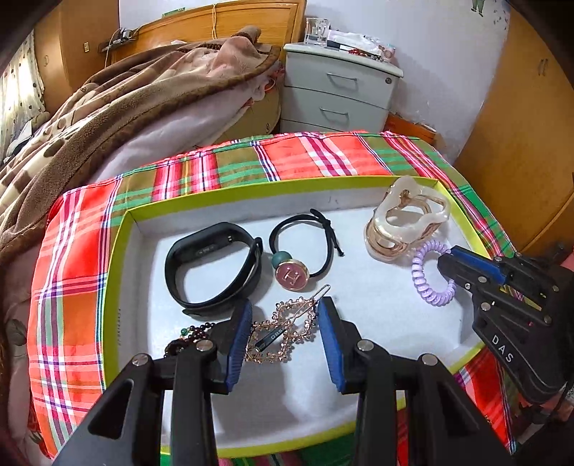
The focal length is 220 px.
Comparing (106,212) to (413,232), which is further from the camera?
(106,212)

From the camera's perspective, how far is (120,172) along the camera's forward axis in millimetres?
272

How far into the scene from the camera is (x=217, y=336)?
8.3cm

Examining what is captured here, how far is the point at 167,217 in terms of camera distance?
0.143 meters

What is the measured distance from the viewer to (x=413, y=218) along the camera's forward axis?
0.180 m

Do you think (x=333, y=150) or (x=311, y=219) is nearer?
(x=311, y=219)

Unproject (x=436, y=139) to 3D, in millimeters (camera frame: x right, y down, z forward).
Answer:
(782, -550, 836)

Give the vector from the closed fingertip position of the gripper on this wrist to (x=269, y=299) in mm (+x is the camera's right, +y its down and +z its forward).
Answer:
(-9, -2, 3)

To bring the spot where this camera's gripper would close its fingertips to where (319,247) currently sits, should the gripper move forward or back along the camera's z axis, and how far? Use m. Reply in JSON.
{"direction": "forward", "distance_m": 0.026}

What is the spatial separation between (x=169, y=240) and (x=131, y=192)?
0.262 feet

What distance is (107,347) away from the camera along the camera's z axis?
0.080 metres

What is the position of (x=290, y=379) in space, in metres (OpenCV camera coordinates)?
(0.004, 0.074, 0.108)

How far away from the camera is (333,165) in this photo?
209 mm

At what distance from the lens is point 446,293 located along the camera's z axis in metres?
0.137

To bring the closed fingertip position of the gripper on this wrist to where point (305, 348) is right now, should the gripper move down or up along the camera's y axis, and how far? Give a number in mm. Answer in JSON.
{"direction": "down", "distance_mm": 24}

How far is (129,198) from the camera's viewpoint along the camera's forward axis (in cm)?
16.8

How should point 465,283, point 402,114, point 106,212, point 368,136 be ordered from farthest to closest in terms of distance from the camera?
point 402,114 → point 368,136 → point 106,212 → point 465,283

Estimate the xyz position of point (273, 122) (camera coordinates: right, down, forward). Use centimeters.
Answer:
(-3.9, -45.0, 71.2)

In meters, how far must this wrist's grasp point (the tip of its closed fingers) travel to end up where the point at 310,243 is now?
0.051

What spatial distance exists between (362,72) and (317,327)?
76.5 centimetres

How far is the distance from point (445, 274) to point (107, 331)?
23.6 centimetres

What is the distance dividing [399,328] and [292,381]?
0.078m

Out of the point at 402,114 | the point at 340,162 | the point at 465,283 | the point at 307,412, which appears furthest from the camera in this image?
the point at 402,114

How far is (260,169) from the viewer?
0.640 ft

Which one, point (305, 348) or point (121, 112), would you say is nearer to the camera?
point (305, 348)

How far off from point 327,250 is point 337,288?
0.029 metres

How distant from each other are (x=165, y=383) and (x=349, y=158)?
246 mm
